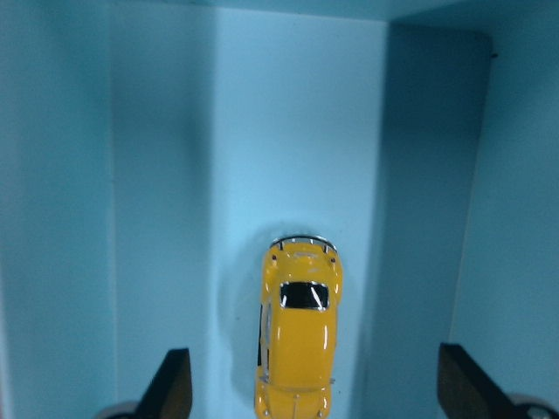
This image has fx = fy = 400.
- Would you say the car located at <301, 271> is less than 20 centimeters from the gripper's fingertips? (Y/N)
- Y
